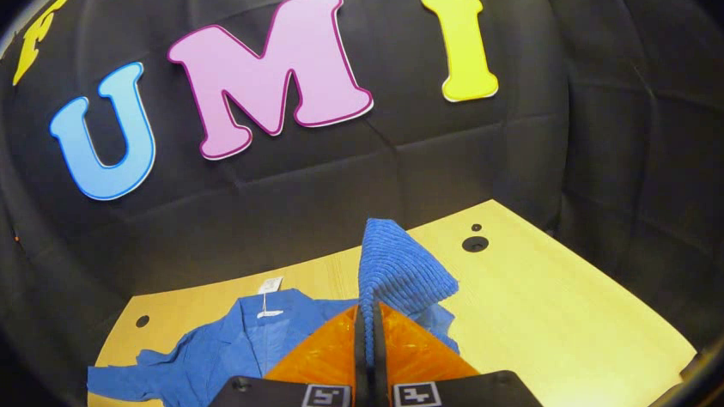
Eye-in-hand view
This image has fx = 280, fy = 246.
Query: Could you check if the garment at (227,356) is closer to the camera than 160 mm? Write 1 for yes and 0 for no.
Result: 0
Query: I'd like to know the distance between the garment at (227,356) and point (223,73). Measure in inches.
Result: The distance is about 22.3 in.
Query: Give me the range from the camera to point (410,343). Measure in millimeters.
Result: Estimated at 98 mm.
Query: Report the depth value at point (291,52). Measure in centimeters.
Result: Its depth is about 42.1 cm.
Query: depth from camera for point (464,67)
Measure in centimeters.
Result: Looks like 50.0 cm.
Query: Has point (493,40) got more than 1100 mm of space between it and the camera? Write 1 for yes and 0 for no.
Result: 0
